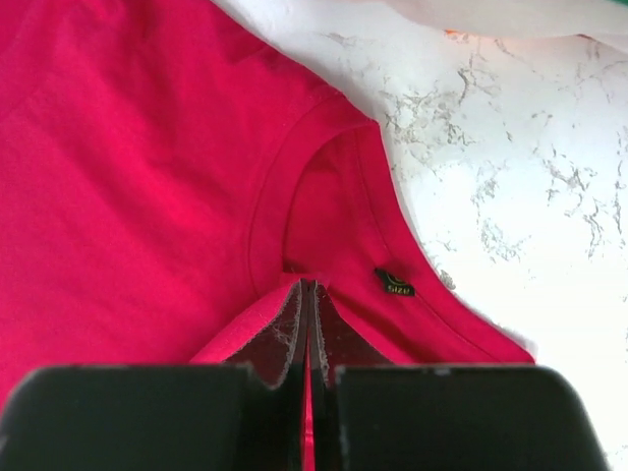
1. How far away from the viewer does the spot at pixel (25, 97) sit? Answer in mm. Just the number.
216
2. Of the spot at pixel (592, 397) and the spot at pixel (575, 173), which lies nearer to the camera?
spot at pixel (575, 173)
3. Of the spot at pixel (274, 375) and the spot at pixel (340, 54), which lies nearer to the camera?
spot at pixel (274, 375)
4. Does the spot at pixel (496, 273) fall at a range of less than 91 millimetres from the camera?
No.
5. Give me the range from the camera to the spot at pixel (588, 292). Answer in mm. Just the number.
194
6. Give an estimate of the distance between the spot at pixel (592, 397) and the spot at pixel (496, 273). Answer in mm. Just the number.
90
